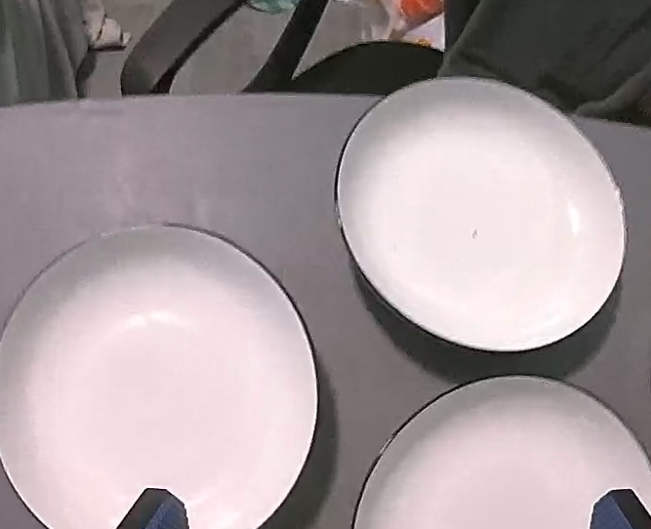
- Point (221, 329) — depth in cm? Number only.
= 31
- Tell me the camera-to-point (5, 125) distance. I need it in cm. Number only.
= 35
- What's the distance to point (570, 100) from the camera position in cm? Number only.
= 61
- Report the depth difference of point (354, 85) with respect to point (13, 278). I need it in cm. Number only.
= 33
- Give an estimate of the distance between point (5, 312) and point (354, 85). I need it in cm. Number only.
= 46
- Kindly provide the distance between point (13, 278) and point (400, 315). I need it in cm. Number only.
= 22
